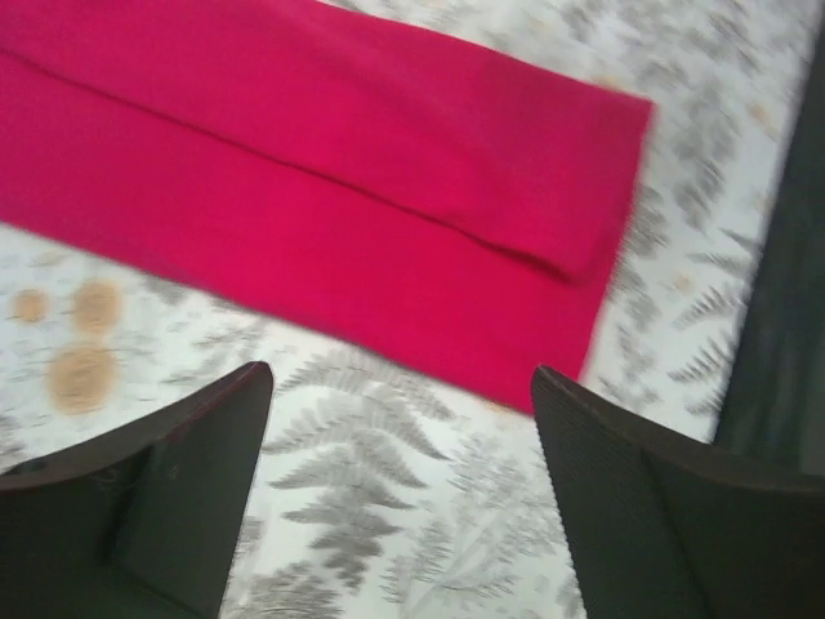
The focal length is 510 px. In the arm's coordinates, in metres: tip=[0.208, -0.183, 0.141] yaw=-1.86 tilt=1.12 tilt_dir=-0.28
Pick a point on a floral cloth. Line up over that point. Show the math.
Floral cloth: at (402, 502)
Going straight down, the gripper lands at: (401, 405)
Gap right in the image ≈ 0.001 m
Gap up in the image ≈ -0.050 m
Image right, in the arm's axes = (cos(yaw), sin(yaw)) = (cos(-1.86), sin(-1.86)) = (-0.285, -0.958)
Image up, in the arm's axes = (-sin(yaw), cos(yaw)) = (0.958, -0.285)
Move = gap right × image right + gap up × image up = 0.001 × (-0.285, -0.958) + (-0.050) × (0.958, -0.285) = (-0.048, 0.013) m
Goal = tip + move = (0.208, -0.183) + (-0.048, 0.013) = (0.160, -0.170) m
Distance to move = √((-0.048)² + 0.013²) = 0.050 m
Lined up to begin with (within 0.02 m)? 0.050 ≥ 0.02, so no
